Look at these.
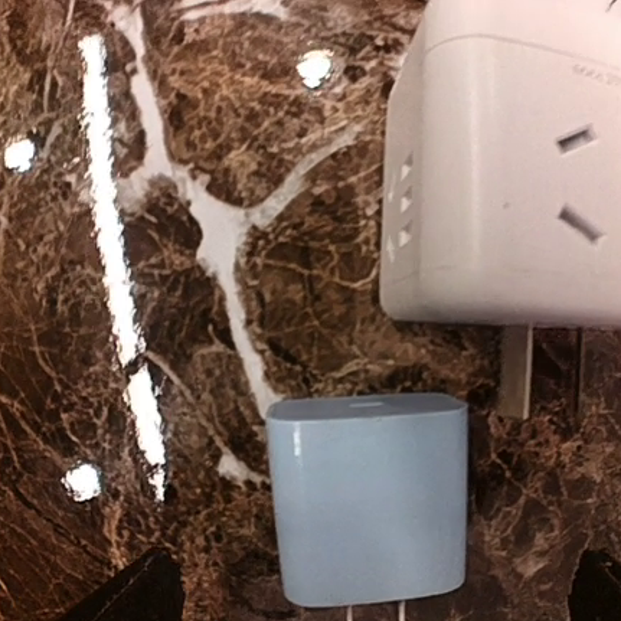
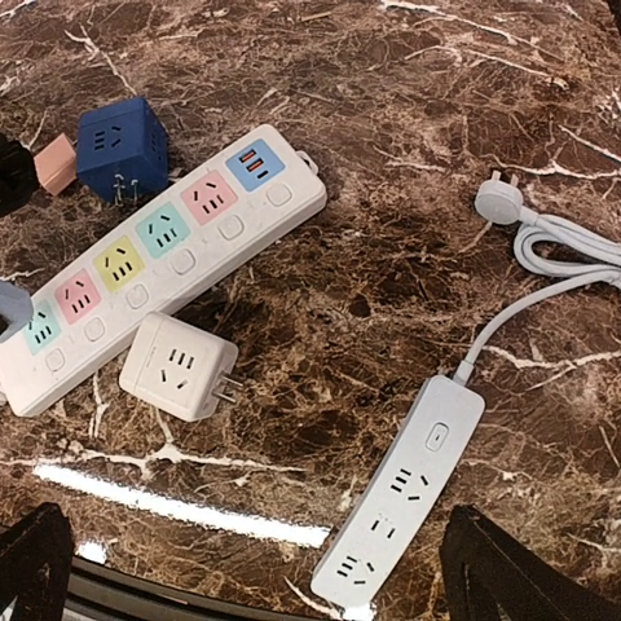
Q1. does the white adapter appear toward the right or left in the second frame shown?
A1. Left.

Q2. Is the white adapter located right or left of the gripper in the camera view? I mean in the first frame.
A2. Right.

